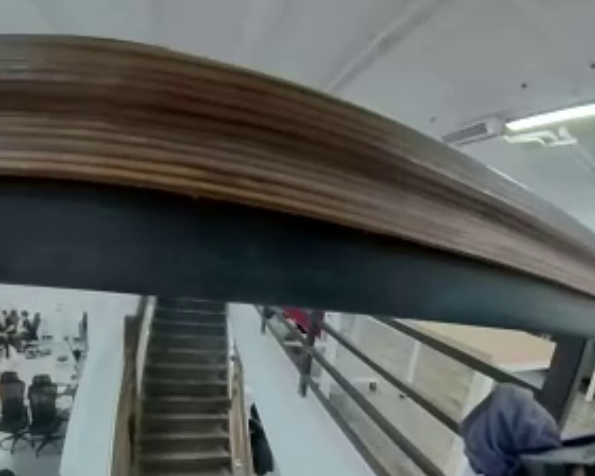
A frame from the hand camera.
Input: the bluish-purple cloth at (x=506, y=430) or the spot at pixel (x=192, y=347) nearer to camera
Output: The bluish-purple cloth at (x=506, y=430)
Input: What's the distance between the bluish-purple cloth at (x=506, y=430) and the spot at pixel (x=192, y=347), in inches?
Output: 203.7 inches
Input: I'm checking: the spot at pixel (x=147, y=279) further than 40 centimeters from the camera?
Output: No
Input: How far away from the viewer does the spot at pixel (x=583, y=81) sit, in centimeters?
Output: 256.9 centimeters
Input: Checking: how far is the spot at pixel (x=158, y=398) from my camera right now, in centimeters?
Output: 399.2 centimeters
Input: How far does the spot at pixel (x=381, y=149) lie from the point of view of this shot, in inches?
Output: 6.6 inches
